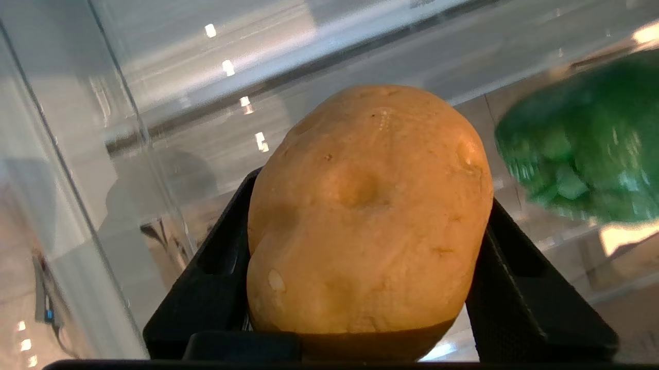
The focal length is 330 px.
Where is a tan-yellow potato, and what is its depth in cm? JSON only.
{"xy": [368, 216], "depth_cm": 7.3}
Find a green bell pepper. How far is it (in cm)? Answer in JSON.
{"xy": [586, 143], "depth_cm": 12.9}
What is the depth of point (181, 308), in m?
0.075
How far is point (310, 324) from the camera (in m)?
0.070
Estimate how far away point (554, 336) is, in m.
0.067
